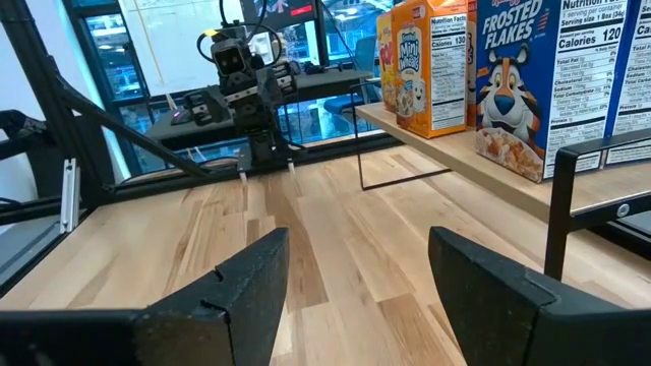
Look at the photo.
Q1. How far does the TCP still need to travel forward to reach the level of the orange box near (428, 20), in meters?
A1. 0.207 meters

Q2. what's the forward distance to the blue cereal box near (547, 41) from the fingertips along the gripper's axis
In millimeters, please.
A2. 92 millimeters

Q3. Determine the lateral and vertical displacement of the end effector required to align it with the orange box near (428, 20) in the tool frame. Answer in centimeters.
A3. 7.0 centimeters right / 8.6 centimeters up

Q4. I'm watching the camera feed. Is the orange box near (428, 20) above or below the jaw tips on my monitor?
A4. above

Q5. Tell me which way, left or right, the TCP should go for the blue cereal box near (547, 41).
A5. right

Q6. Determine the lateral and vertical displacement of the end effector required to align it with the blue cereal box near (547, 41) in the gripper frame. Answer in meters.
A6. 0.103 meters right / 0.065 meters up

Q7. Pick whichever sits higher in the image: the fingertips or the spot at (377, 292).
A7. the fingertips

